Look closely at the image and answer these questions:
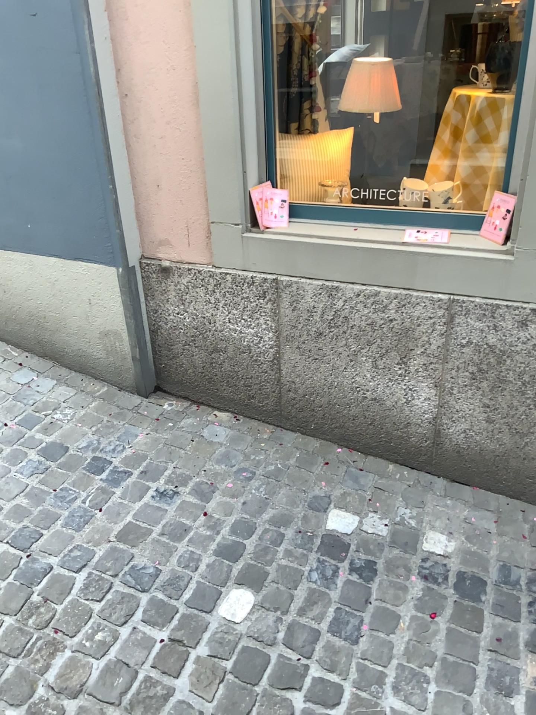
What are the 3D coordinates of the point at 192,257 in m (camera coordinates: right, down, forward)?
(-0.29, -0.36, 2.33)

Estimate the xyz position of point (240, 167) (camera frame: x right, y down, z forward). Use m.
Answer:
(-0.09, -0.64, 2.08)

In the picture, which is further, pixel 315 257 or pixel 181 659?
pixel 315 257

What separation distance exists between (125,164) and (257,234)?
1.87 feet

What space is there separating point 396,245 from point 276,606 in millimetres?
1205

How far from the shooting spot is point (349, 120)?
237 centimetres

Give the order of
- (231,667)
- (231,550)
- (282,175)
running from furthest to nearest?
1. (282,175)
2. (231,550)
3. (231,667)

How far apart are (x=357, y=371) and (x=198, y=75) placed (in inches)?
46.4

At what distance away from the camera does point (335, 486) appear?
2.19 m

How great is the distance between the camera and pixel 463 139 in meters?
2.18

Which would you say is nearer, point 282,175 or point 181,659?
point 181,659

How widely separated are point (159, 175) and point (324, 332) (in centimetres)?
85

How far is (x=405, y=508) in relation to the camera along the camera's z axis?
2.11 m

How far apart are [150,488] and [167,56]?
151cm

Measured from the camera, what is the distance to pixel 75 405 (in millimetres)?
2533

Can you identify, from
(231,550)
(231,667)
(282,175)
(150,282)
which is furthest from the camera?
(150,282)

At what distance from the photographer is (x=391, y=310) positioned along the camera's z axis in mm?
2061

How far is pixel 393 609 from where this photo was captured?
5.73 feet

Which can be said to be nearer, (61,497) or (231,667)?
(231,667)

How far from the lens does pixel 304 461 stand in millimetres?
2305

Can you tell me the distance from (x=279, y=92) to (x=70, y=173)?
0.86 metres

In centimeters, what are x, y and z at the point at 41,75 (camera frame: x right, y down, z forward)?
(-81, -99, 213)

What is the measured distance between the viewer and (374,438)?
2.31m
